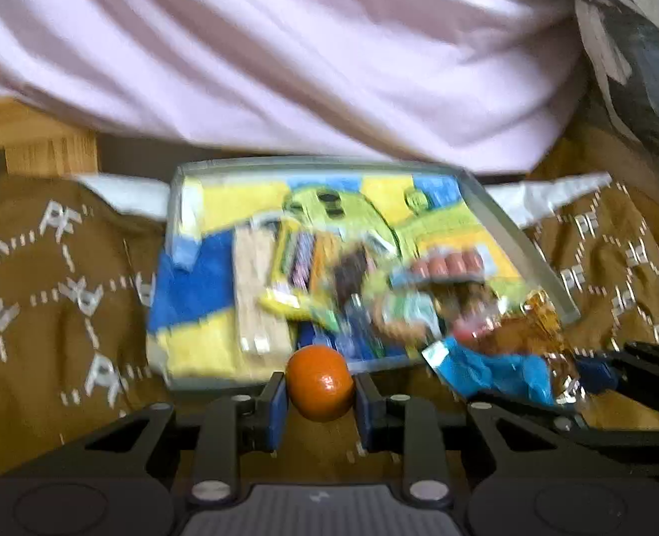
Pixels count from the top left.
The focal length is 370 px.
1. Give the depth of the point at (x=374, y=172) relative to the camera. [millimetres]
roughly 432mm
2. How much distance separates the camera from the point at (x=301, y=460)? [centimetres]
roughly 20.1cm
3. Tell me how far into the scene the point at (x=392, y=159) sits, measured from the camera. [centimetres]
roughly 43.0cm
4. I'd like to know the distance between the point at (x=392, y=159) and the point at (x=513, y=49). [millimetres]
roughly 282mm
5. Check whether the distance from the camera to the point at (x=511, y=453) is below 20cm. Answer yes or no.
yes
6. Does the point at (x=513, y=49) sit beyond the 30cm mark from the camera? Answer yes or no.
yes
